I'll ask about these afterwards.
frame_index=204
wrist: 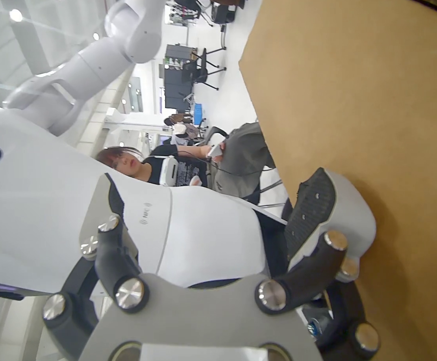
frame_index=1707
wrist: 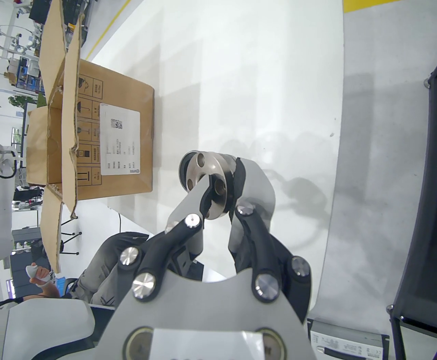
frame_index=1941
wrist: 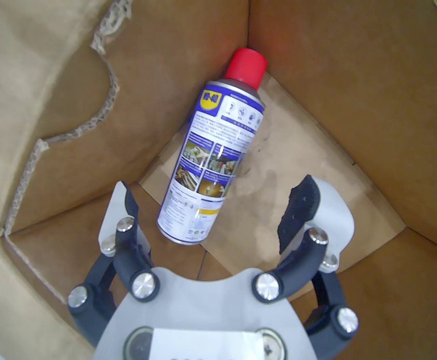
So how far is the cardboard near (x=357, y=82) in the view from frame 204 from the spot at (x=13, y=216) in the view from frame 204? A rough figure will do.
approx 14 inches
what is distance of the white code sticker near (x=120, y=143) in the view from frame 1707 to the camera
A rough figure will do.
It's roughly 12 inches from the lens.
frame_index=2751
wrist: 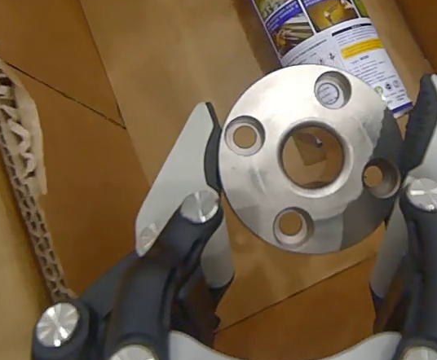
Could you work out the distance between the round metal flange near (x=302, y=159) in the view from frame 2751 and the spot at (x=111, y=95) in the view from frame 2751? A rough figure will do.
Around 5 inches, point to point.
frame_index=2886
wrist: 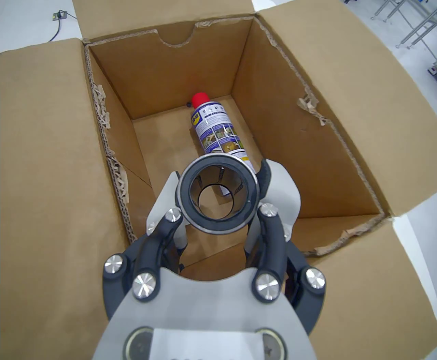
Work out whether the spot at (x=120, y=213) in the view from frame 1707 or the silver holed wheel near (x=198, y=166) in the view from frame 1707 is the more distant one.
The spot at (x=120, y=213) in the view from frame 1707 is more distant.
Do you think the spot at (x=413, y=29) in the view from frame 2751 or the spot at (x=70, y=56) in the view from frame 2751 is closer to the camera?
Should be the spot at (x=70, y=56) in the view from frame 2751.
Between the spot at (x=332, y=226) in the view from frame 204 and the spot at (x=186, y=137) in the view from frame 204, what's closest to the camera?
I'd say the spot at (x=332, y=226) in the view from frame 204.
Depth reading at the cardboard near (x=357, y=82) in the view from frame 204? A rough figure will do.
The depth is 4 inches.
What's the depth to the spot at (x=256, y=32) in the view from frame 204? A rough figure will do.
Roughly 8 inches.
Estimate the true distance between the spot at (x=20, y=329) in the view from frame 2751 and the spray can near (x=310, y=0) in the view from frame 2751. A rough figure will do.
7 inches or so.
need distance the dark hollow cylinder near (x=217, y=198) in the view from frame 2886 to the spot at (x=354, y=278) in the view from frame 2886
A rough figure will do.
That's roughly 8 inches.
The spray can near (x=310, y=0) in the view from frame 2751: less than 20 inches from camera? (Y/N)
Y
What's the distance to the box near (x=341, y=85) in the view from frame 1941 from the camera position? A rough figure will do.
I'd estimate 4 inches.
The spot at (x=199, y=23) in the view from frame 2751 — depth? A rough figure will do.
Approximately 11 inches.
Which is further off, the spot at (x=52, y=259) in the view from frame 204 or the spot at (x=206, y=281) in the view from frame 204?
The spot at (x=206, y=281) in the view from frame 204 sits farther back.
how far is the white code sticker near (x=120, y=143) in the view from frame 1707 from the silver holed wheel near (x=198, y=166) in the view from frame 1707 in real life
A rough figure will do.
Looks like 9 inches.
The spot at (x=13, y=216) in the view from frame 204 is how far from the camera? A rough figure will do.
I'd estimate 8 inches.
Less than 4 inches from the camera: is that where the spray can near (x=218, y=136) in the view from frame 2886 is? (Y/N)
N
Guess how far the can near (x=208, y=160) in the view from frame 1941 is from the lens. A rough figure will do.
Close to 6 inches.
